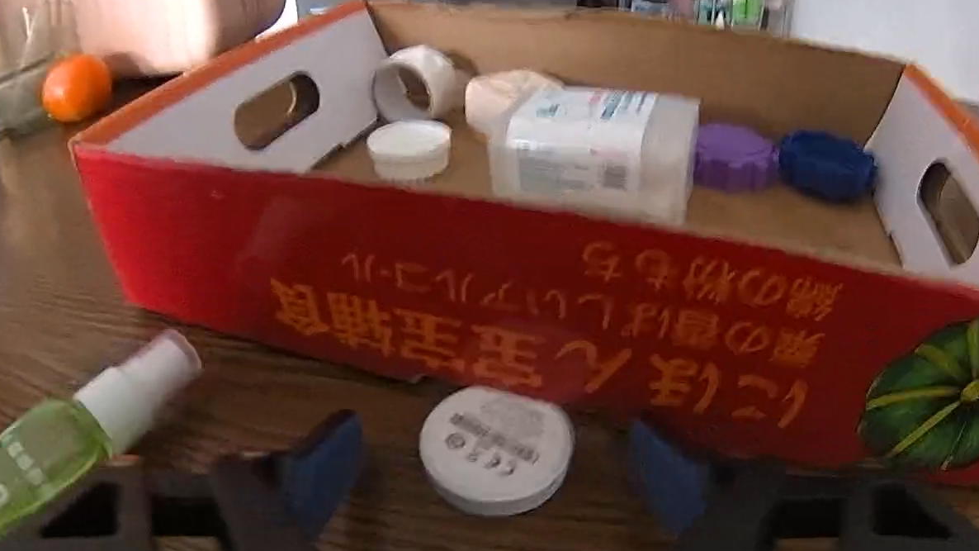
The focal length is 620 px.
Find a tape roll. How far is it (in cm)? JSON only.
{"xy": [414, 85], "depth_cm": 33.3}
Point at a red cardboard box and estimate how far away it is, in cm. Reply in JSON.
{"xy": [791, 328], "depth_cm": 12.7}
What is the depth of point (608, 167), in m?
0.229
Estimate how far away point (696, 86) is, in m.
0.305
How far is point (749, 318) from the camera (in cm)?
12.9
